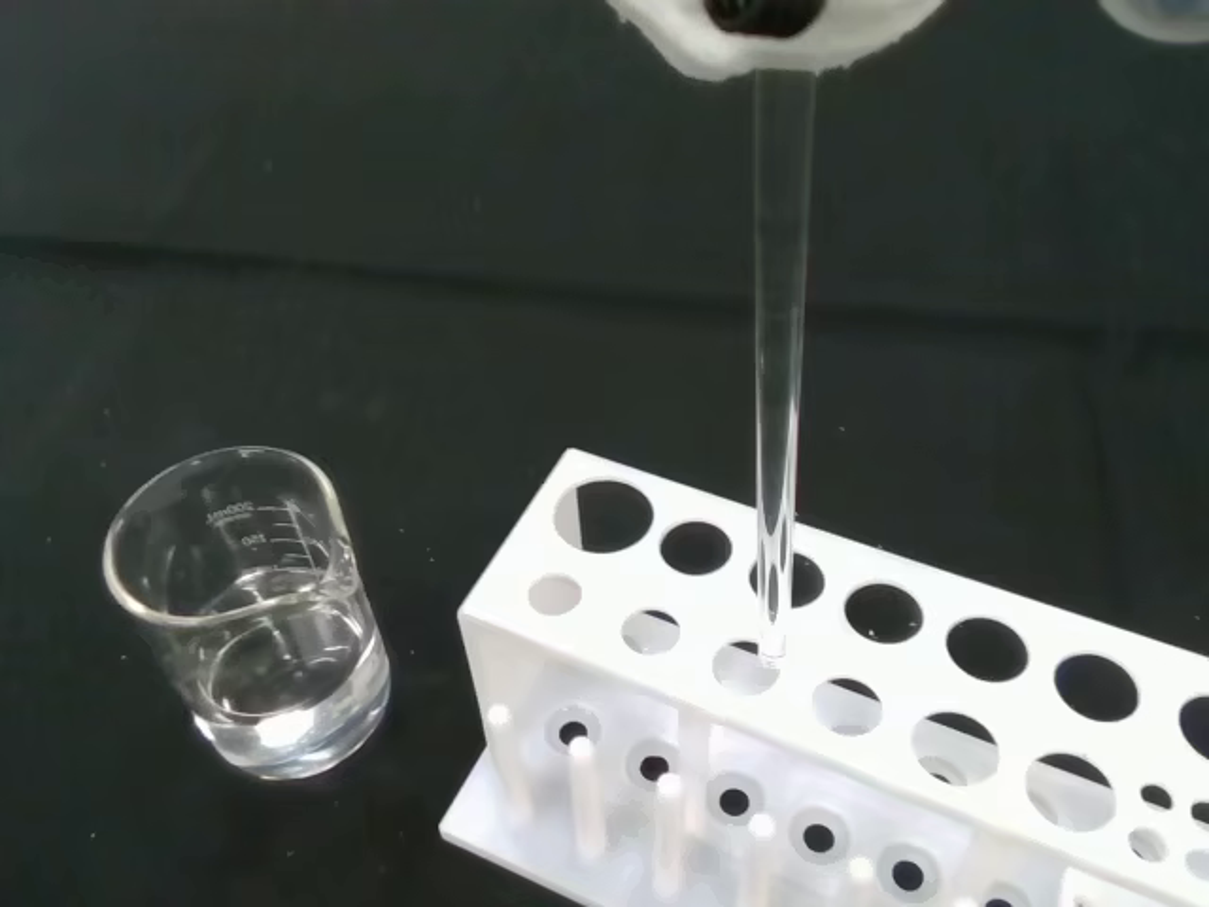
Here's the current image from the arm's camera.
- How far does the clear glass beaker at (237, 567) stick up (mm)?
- 100 mm
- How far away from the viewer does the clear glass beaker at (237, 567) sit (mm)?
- 402 mm
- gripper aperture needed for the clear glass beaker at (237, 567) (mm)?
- 68 mm
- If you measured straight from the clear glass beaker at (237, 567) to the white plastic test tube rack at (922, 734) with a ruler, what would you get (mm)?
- 242 mm
